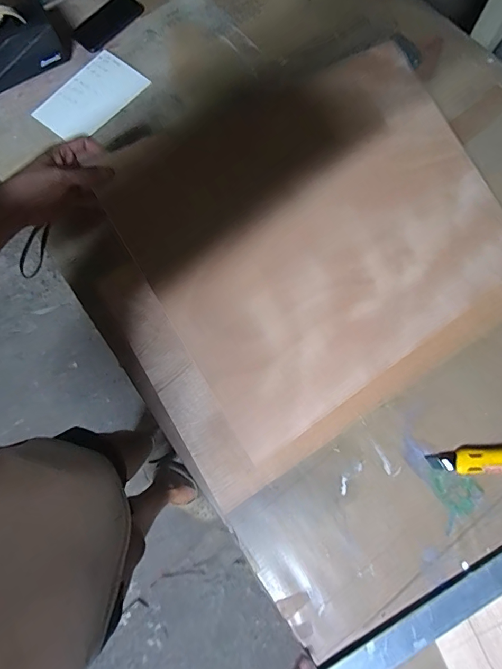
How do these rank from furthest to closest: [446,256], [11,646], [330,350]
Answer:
[446,256] → [330,350] → [11,646]

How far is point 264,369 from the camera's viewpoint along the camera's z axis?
1.769ft

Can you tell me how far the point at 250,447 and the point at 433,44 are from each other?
2.777 ft

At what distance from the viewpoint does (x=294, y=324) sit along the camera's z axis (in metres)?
0.557

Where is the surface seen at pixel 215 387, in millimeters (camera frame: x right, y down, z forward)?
(-45, 63, 522)

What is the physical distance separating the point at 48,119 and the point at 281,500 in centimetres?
79.8

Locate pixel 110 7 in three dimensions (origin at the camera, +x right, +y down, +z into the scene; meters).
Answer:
(-0.303, -0.709, 0.797)

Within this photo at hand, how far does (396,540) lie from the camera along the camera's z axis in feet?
1.994

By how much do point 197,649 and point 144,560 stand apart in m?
0.289

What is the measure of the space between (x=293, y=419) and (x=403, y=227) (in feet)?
1.077

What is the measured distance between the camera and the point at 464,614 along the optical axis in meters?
0.582

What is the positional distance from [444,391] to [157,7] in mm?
931

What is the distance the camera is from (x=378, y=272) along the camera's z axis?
595 millimetres

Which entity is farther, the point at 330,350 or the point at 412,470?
the point at 412,470

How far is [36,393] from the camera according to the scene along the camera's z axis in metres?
1.401

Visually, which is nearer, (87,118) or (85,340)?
(87,118)

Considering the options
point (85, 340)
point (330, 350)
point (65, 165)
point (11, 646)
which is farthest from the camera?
point (85, 340)

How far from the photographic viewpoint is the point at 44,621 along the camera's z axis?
372mm

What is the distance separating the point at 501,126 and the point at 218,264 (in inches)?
24.01

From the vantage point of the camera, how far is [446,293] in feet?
2.008

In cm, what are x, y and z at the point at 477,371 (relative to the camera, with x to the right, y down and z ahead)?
(34.1, 5.1, 64.4)

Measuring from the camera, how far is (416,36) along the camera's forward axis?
30.65 inches
